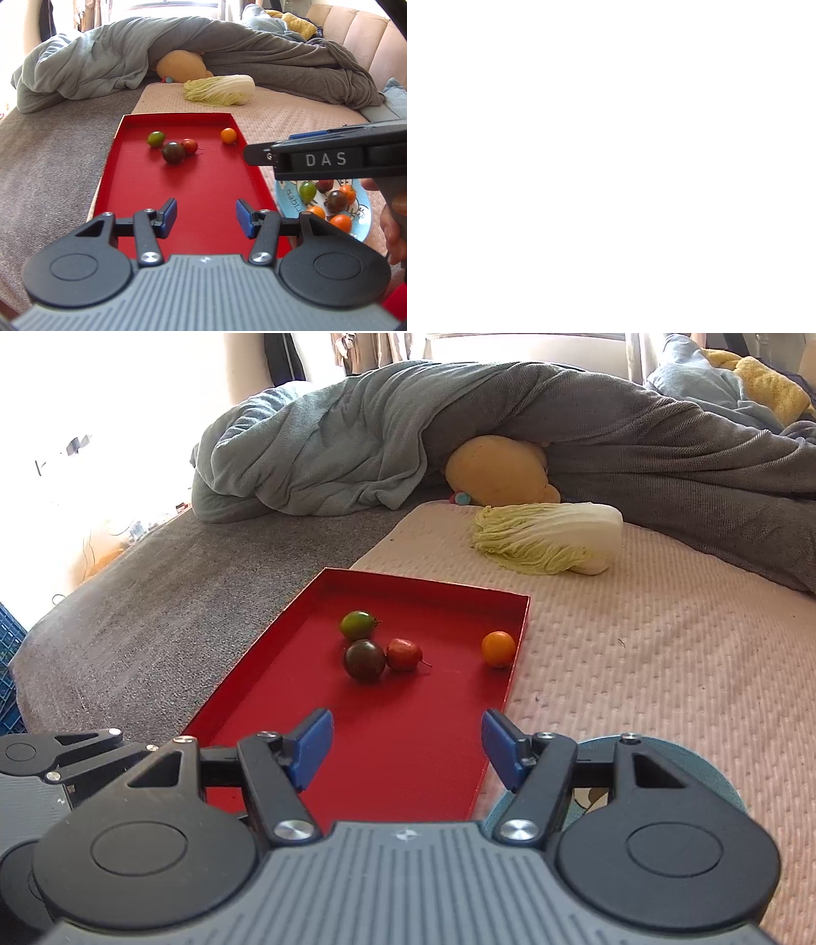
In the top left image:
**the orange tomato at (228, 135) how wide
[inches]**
1.3 inches, roughly.

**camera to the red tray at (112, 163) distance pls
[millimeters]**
Approximately 294 millimeters.

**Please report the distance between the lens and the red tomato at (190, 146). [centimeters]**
Somewhere near 33.2 centimeters.

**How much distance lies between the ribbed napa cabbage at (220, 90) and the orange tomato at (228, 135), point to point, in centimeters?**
Around 18.1 centimeters, point to point.

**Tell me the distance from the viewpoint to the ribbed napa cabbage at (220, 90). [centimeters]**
It's roughly 48.7 centimeters from the lens.

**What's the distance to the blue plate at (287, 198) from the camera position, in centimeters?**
Close to 28.5 centimeters.

